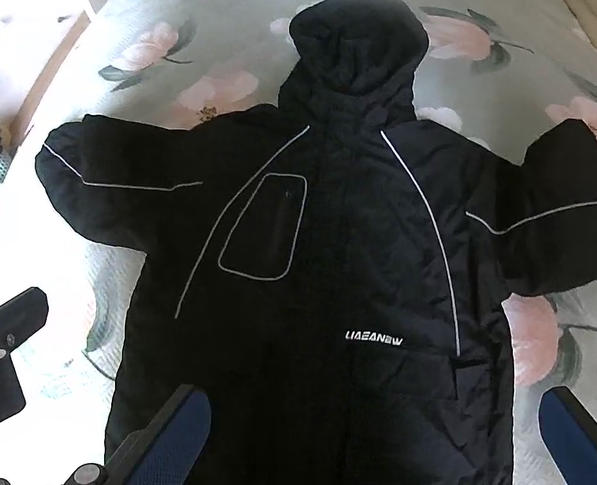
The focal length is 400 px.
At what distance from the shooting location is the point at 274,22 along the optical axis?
2.733 feet

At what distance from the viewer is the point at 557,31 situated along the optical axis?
0.755 m

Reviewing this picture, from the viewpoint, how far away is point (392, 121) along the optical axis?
24.94 inches

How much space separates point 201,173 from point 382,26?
428mm

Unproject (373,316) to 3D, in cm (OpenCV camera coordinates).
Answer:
(9.9, 9.9, 51.4)

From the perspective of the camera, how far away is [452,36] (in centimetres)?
75.7

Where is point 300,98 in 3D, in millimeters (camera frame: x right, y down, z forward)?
(-4, -252, 662)

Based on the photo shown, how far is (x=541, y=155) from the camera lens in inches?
18.62

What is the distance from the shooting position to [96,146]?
60.5 cm

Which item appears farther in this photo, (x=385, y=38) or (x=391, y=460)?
(x=385, y=38)

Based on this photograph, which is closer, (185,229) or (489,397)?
(489,397)

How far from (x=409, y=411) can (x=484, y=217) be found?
30.5 cm

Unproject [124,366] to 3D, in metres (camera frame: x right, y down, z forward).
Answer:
(-0.268, 0.176, 0.530)

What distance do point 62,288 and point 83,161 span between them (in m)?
0.225

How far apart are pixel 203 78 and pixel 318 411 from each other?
68.0 centimetres

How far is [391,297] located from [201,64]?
0.648 metres

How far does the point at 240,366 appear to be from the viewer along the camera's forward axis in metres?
0.512

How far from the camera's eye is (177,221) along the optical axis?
60.8 cm

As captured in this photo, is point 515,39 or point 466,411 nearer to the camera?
point 466,411

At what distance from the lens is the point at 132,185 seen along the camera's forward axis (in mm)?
614

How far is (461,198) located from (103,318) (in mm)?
607
